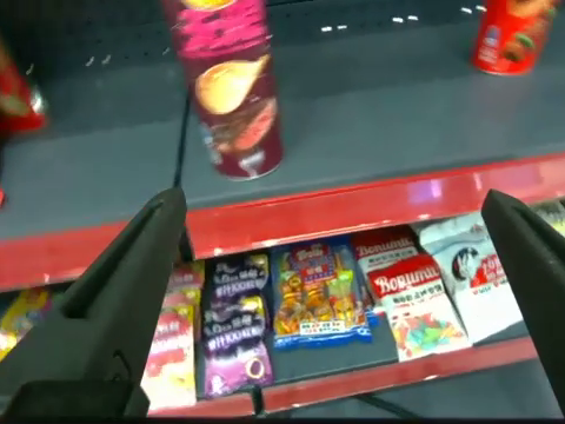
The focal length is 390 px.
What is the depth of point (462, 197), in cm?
32.5
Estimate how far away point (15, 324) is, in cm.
69.8
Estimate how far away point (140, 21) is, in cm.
48.5
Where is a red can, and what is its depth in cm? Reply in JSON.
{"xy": [516, 22], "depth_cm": 38.2}
